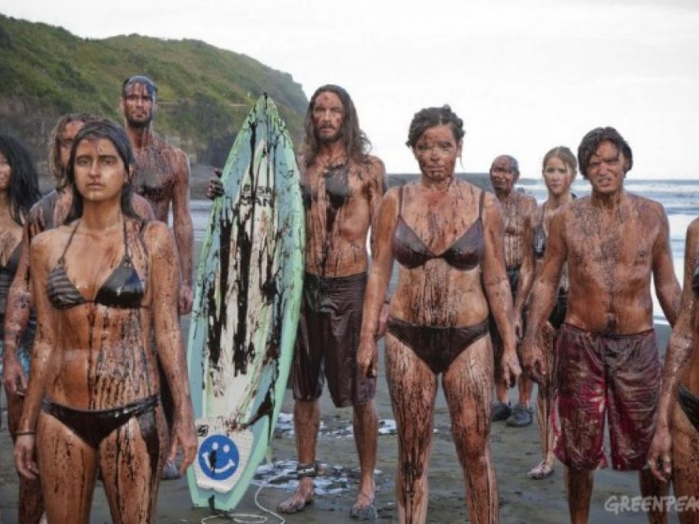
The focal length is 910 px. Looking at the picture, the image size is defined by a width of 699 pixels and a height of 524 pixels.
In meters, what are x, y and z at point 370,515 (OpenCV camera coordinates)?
(0.12, 1.47, 5.27)

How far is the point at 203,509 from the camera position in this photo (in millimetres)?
5441

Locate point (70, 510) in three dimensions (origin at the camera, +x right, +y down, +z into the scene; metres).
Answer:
(-0.97, 0.86, 3.14)

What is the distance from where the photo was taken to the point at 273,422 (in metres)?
5.66

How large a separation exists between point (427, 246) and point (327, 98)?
1.67 metres

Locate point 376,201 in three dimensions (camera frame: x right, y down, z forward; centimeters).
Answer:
(17, -38, 568)

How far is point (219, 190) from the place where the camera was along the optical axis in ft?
20.2

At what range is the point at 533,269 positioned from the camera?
6673 mm

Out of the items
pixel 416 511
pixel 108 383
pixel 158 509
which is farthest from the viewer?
pixel 158 509

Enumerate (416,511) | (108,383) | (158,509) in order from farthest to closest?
(158,509)
(416,511)
(108,383)

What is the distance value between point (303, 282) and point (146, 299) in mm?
2476

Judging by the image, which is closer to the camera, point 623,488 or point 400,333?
point 400,333

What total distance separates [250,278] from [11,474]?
2.04 meters

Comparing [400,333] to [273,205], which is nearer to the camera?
[400,333]

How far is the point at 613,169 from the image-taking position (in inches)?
181

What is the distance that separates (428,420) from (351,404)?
1.25 m

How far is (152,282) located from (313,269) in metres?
2.45

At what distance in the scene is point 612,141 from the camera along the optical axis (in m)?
4.63

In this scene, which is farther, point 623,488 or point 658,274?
point 623,488

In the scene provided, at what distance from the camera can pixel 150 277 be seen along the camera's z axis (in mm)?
3286

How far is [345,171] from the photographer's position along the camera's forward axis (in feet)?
18.6

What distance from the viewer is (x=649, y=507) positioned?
4.46 metres

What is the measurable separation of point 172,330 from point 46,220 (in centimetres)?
140
